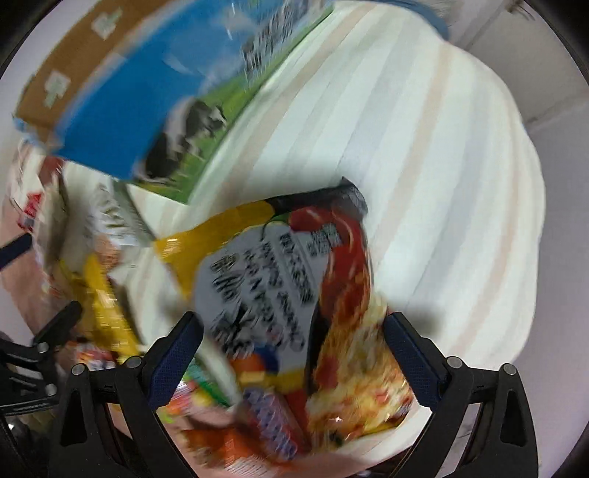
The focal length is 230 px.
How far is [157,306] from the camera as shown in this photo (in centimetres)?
17.9

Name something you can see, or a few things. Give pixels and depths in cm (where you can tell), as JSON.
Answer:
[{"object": "large yellow-and-red noodle packet", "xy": [295, 294]}, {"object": "striped blanket", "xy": [423, 166], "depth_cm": 12.4}]

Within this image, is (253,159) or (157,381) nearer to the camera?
(157,381)

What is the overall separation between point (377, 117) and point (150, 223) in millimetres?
208

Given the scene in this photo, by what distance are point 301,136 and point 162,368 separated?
0.157m

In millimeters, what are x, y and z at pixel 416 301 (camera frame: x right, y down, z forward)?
(78, 33, 125)

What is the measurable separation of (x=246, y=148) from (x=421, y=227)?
0.437ft

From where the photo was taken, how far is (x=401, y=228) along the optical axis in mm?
128

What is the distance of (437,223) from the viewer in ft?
0.400

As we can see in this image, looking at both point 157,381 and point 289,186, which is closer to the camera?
point 157,381

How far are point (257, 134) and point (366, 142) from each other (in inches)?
3.11

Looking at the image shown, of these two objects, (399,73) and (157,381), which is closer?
(157,381)

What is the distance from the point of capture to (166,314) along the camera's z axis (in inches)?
7.01

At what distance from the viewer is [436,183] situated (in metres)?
0.122

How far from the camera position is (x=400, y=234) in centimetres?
12.8

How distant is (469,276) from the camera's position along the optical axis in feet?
0.381

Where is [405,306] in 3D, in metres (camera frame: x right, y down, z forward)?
(0.070, 0.036, 0.126)

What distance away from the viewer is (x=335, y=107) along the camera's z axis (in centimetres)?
13.8
